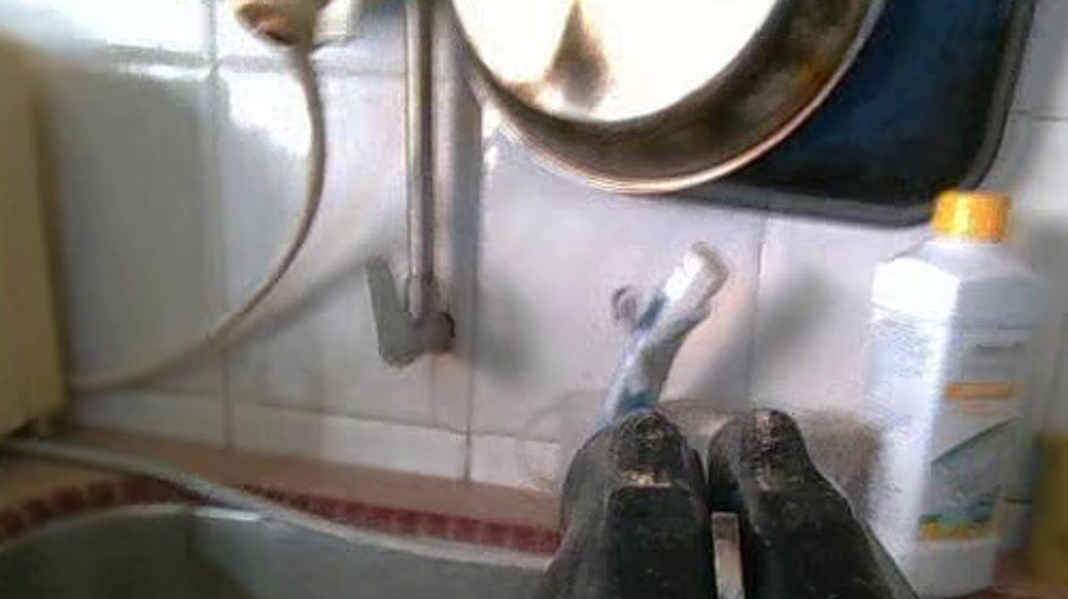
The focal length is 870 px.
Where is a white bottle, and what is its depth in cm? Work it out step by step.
Position in the image: (955, 302)
Edges: (866, 387), (1022, 402)
Size in the image = sqrt((1022 - 866)**2 + (402 - 387)**2) = 157 px
Real size ~ 8.0 cm
Depth = focal length * real size / size in the image = 870 * 8.0 / 157 = 44.3 cm
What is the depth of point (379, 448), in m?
0.62
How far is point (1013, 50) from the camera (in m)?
0.45
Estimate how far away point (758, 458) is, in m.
0.09
